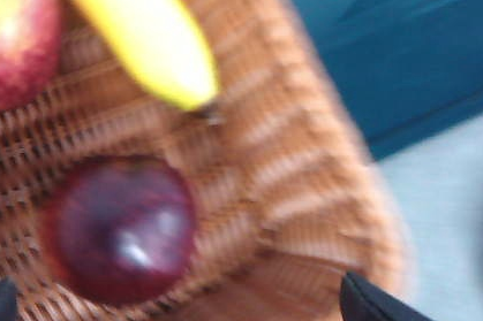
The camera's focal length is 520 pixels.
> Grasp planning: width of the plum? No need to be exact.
56 mm.
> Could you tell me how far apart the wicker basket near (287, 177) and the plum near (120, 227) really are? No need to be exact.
87 mm.
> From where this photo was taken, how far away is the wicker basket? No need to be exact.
228 mm.
